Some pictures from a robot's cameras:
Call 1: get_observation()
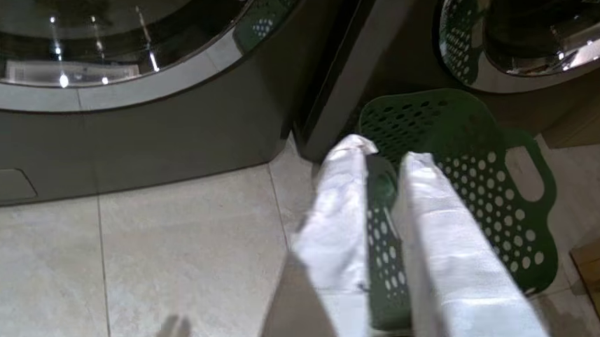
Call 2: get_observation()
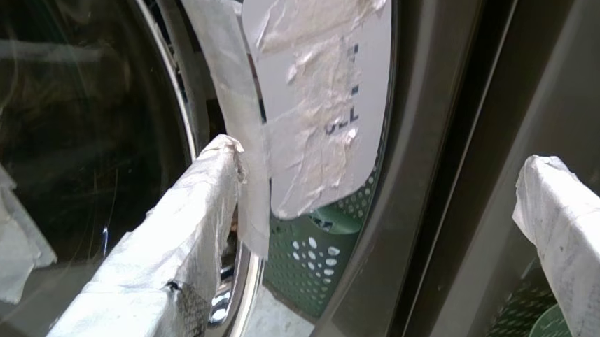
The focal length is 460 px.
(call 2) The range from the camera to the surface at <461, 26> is 168 millimetres.
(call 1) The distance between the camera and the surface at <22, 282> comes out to 814 millimetres.
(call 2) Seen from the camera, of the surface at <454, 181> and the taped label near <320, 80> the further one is the surface at <454, 181>.
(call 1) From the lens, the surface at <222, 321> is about 846 millimetres away.
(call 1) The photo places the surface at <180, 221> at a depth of 923 millimetres.
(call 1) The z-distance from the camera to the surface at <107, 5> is 534 millimetres.
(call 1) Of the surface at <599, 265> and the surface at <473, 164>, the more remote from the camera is the surface at <599, 265>.
